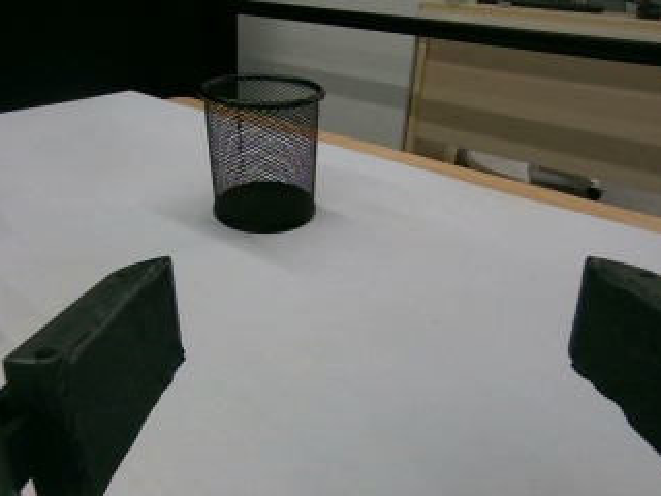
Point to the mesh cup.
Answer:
(263, 151)

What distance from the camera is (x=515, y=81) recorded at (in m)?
1.321

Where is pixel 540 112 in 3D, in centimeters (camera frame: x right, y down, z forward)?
(62.5, -40.3, 132.5)

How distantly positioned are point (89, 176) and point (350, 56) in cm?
131.8

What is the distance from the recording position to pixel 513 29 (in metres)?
0.999

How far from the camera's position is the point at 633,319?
0.259ft

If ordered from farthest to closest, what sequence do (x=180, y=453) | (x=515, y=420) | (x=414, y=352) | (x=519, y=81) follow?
(x=519, y=81)
(x=414, y=352)
(x=515, y=420)
(x=180, y=453)

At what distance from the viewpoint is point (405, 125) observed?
5.093 ft

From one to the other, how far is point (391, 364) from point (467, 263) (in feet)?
0.393

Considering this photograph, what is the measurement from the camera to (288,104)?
29.3 centimetres

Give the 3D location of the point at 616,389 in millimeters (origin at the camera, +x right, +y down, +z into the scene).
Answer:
(54, 27, 83)

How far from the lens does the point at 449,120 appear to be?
1497 millimetres

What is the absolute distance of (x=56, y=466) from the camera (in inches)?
2.43

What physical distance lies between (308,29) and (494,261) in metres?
1.505

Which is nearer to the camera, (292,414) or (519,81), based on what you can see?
(292,414)

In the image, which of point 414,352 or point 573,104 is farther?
point 573,104

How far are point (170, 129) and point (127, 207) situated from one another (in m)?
0.213

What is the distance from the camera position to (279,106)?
0.291 m
